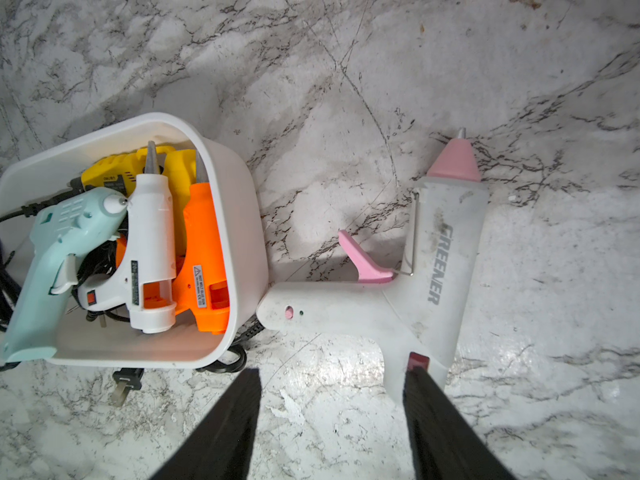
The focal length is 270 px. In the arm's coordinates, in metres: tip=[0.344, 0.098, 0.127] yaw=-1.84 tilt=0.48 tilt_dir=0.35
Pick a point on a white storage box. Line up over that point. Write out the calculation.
White storage box: at (164, 345)
Where the gripper would land: (372, 307)
Error right in the image ≈ -0.160 m
Error up in the image ≈ -0.041 m
Image right, in the arm's axes = (cos(yaw), sin(yaw)) = (cos(-1.84), sin(-1.84)) = (-0.266, -0.964)
Image up, in the arm's axes = (-sin(yaw), cos(yaw)) = (0.964, -0.266)
Move = error right × image right + error up × image up = -0.160 × (-0.266, -0.964) + (-0.041) × (0.964, -0.266) = (0.003, 0.165) m
New position = tip + move = (0.344, 0.098) + (0.003, 0.165) = (0.347, 0.263) m
Length of the move = √(0.003² + 0.165²) = 0.165 m
Lined up before the move (within 0.02 m)? 0.165 ≥ 0.02, so no
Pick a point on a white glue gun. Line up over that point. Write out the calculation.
White glue gun: at (404, 309)
Where the gripper would land: (372, 307)
Error right in the image ≈ 0.020 m
Error up in the image ≈ 0.002 m
Image right, in the arm's axes = (cos(yaw), sin(yaw)) = (cos(-1.84), sin(-1.84)) = (-0.266, -0.964)
Image up, in the arm's axes = (-sin(yaw), cos(yaw)) = (0.964, -0.266)
Move = error right × image right + error up × image up = 0.020 × (-0.266, -0.964) + 0.002 × (0.964, -0.266) = (-0.003, -0.020) m
New position = tip + move = (0.344, 0.098) + (-0.003, -0.020) = (0.341, 0.078) m
Length of the move = √((-0.003)² + (-0.020)²) = 0.02022 m
Lined up before the move (within 0.02 m)? 0.02022 ≥ 0.02, so no
